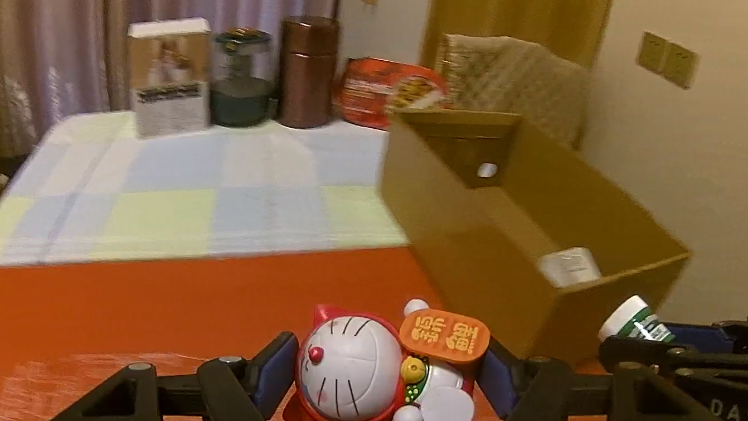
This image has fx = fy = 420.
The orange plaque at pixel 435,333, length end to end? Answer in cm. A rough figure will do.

~3cm

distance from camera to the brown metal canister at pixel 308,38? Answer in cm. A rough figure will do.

~63cm

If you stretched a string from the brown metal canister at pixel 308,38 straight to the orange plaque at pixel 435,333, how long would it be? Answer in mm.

~634mm

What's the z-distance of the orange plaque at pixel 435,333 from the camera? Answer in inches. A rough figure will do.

~5in

